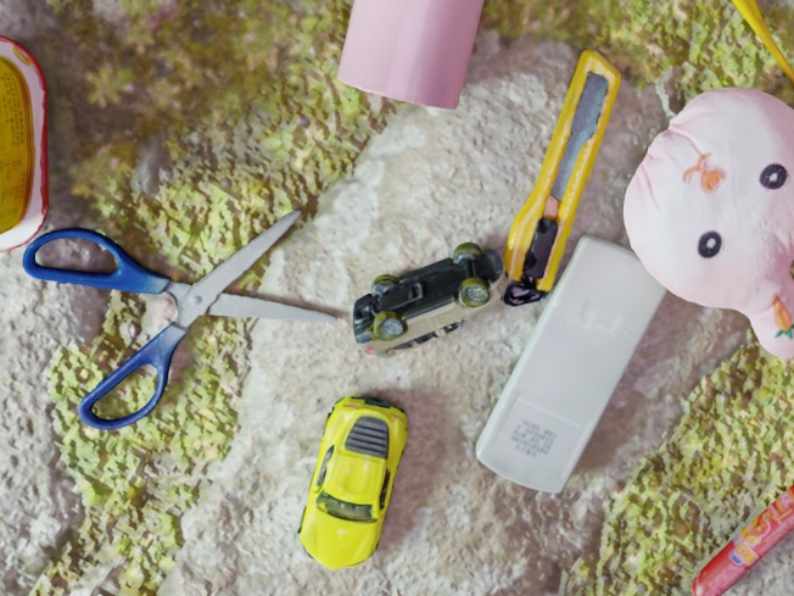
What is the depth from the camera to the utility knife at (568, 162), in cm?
62.7
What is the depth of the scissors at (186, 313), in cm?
62.0
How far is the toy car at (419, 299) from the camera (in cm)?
61.9
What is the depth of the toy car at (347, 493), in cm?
63.8
